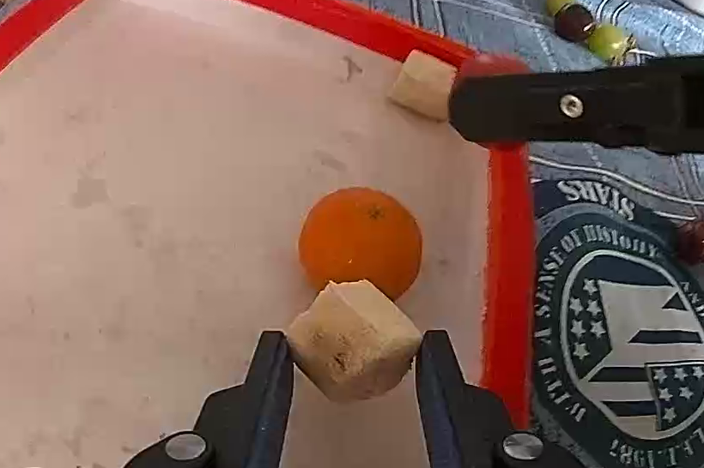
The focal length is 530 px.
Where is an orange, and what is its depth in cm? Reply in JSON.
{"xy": [361, 241], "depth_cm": 14.2}
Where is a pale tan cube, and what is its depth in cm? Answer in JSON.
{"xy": [355, 351], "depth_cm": 10.5}
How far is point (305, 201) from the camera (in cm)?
18.0
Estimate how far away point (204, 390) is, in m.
0.130
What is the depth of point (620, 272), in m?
0.201
